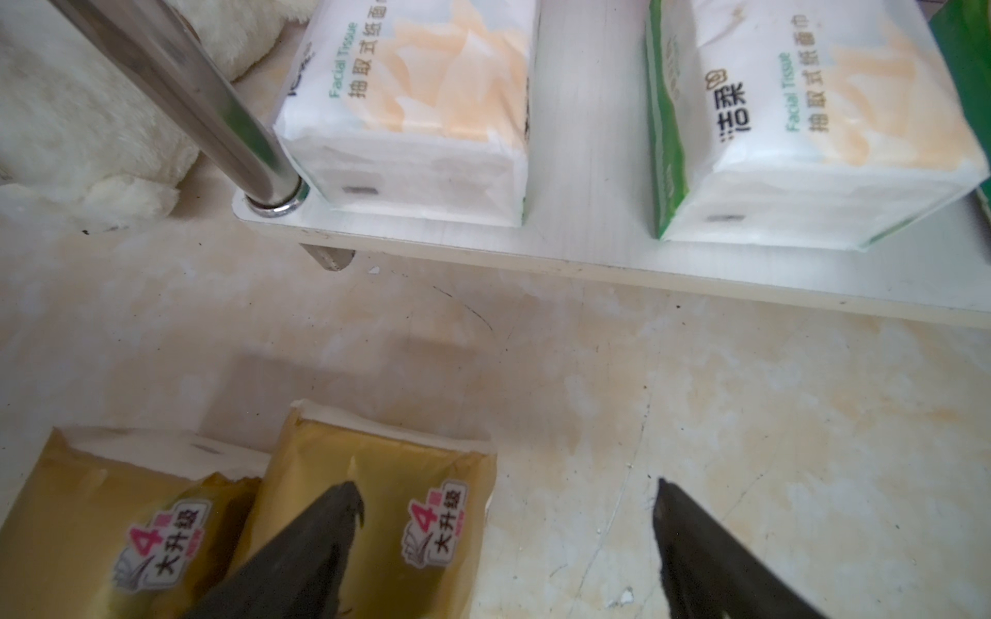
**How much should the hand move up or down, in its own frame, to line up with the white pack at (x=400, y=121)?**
Up by 8.7 cm

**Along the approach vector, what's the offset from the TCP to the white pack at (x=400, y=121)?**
6.7 cm

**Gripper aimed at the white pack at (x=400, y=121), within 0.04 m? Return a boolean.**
False

